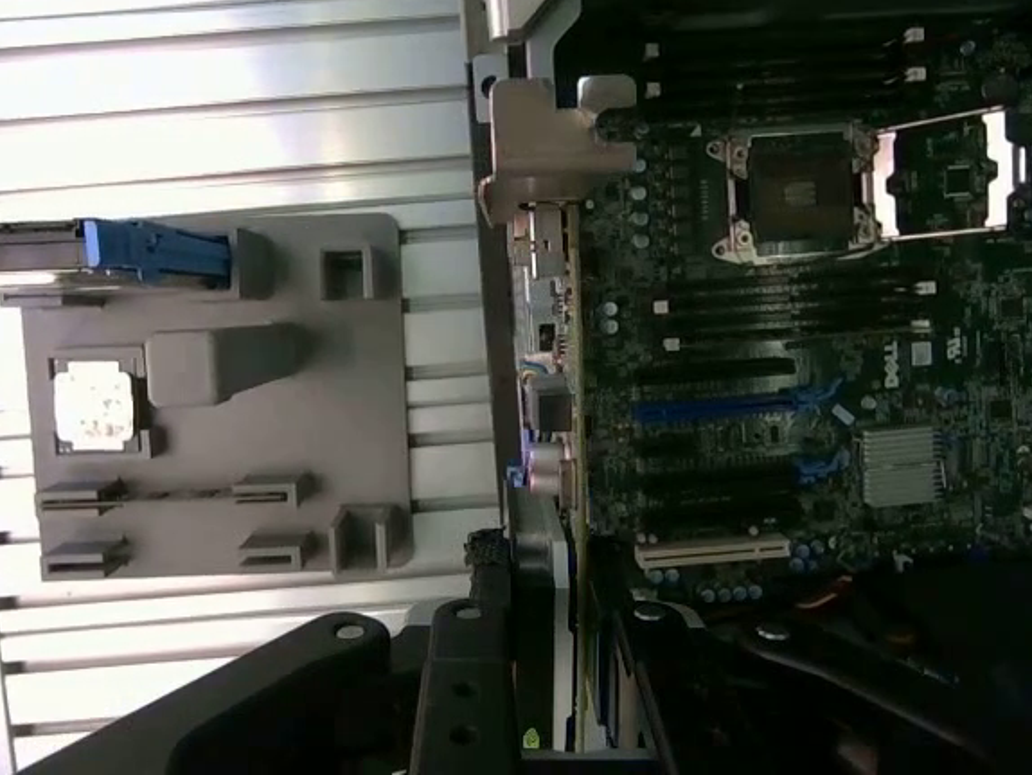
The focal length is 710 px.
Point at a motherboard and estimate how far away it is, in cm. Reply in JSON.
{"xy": [813, 270], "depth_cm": 39.5}
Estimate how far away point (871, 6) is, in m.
0.368
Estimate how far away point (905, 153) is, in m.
0.391
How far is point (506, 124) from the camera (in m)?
0.134
